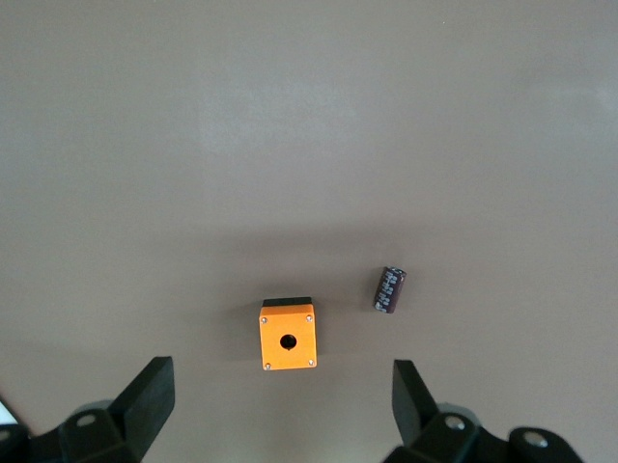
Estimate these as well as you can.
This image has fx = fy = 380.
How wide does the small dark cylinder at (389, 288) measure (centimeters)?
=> 3.2cm
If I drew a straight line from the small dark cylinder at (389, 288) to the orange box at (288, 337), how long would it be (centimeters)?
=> 15.5cm
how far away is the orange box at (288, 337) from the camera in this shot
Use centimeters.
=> 50.6cm
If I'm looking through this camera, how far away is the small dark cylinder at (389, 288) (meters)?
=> 0.525m
